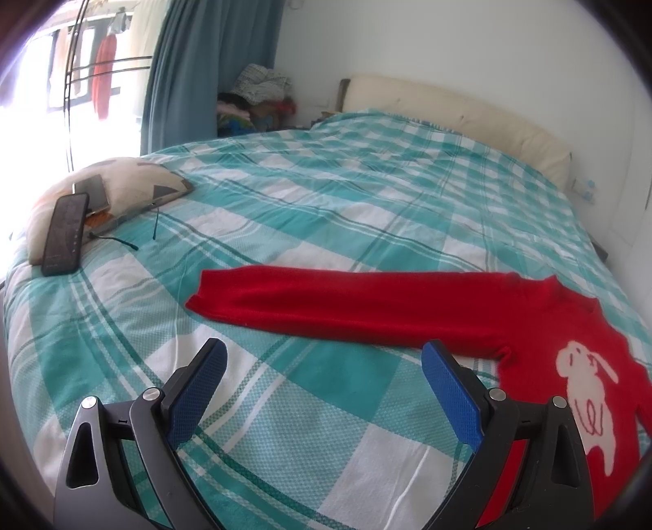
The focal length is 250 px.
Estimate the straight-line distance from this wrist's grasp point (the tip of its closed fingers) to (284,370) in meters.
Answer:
0.07

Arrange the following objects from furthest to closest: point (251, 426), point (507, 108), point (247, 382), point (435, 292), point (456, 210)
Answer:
1. point (507, 108)
2. point (456, 210)
3. point (435, 292)
4. point (247, 382)
5. point (251, 426)

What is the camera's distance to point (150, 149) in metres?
1.25

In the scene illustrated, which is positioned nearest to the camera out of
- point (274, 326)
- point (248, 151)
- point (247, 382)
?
point (247, 382)

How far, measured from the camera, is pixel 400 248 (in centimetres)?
34.0

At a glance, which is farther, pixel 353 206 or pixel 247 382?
pixel 353 206

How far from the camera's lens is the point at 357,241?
1.124 ft

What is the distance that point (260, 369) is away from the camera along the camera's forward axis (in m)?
0.18

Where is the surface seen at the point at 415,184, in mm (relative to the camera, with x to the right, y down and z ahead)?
(273, -255, 679)

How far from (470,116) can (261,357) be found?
1.68 meters

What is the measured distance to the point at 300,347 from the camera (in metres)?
0.20

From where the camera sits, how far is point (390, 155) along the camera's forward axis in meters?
1.00

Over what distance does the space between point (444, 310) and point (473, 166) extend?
1.19m

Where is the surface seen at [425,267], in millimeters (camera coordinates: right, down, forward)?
(132, -5, 308)

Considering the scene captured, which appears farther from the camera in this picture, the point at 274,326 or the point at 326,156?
the point at 326,156

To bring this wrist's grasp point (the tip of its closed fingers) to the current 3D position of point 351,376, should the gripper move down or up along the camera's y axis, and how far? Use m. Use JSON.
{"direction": "down", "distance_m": 0.048}

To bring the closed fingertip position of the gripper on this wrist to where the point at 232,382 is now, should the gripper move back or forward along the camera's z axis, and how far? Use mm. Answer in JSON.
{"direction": "forward", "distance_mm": 39}

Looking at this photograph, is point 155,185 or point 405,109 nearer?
point 155,185

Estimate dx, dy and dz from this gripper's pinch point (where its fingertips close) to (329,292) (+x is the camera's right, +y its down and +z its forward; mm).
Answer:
(6, -14, 121)

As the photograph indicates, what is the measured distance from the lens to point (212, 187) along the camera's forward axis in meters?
0.47

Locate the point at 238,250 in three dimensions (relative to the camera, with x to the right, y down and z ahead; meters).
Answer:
(-0.105, -0.026, 0.301)

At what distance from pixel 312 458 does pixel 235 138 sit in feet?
3.55

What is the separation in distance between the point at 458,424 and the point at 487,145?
1510mm

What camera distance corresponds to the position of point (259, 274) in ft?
0.85

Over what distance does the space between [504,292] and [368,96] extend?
5.494 ft

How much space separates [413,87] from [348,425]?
5.925 ft

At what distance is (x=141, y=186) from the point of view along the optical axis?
0.38 metres
